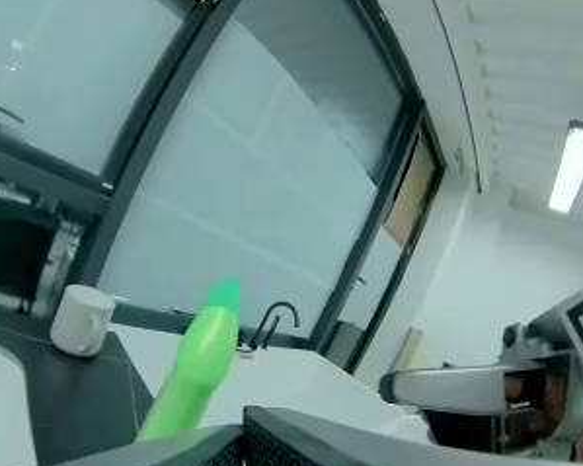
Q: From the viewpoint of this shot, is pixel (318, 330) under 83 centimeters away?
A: no
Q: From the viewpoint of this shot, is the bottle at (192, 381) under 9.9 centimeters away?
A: no
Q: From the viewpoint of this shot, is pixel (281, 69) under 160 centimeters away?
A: yes
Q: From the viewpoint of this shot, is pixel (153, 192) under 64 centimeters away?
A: no
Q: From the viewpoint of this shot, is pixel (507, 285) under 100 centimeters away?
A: no
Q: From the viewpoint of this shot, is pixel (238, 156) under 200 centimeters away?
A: yes
